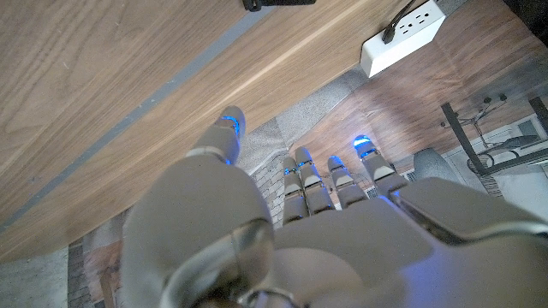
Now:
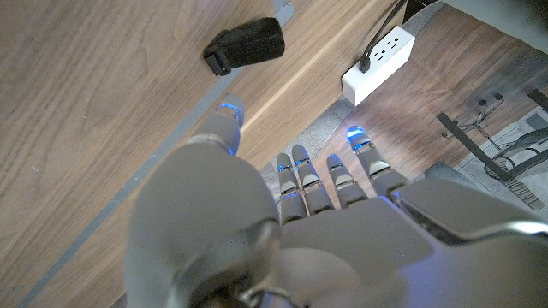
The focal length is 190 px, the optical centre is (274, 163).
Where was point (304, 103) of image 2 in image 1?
[320, 63]
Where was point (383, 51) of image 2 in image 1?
[410, 25]
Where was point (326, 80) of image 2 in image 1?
[347, 43]
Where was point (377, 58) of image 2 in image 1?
[402, 31]
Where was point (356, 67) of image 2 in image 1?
[380, 35]
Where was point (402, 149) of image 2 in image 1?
[400, 129]
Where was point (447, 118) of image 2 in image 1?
[450, 109]
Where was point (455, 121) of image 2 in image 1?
[457, 114]
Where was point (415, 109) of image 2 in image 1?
[424, 94]
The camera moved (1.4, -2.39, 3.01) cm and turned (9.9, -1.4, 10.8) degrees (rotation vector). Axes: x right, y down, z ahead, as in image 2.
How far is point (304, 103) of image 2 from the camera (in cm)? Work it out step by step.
Match in image 1: (320, 63)
Lens distortion: small, but non-square pixels can throw off triangulation
Depth ≈ 41.1 cm
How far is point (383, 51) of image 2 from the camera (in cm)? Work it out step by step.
Match in image 1: (410, 25)
Lens distortion: small, but non-square pixels can throw off triangulation
Depth ≈ 38.3 cm
